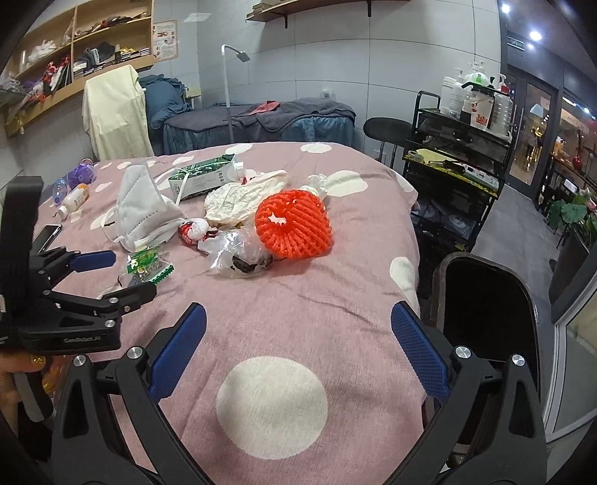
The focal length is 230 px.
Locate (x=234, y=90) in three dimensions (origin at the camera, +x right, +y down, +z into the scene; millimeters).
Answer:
(-654, -1528, 1889)

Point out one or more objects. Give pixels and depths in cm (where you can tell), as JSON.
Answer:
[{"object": "orange net", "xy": [295, 224]}, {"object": "wrapper", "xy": [149, 265], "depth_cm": 19.8}, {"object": "phone", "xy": [47, 235]}, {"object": "black cart", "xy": [455, 160]}]

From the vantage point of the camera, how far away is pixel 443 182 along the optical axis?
0.676 metres

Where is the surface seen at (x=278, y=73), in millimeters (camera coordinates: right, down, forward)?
(-162, -1314, 1445)

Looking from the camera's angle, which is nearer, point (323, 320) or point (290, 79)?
point (323, 320)

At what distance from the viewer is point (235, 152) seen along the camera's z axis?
0.517m

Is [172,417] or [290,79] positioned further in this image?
[290,79]

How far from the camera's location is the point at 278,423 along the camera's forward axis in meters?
0.105

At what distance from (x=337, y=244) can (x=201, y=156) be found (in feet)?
1.687

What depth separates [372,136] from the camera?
1.044 metres

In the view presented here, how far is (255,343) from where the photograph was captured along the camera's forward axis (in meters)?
0.148

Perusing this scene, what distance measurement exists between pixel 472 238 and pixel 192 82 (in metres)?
3.222

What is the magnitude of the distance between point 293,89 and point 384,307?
174.5cm

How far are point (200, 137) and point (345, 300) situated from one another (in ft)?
4.638

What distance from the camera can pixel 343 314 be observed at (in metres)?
0.170

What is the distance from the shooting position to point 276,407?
112mm

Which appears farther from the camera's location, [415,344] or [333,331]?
[333,331]

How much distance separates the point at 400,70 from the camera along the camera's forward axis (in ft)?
2.920
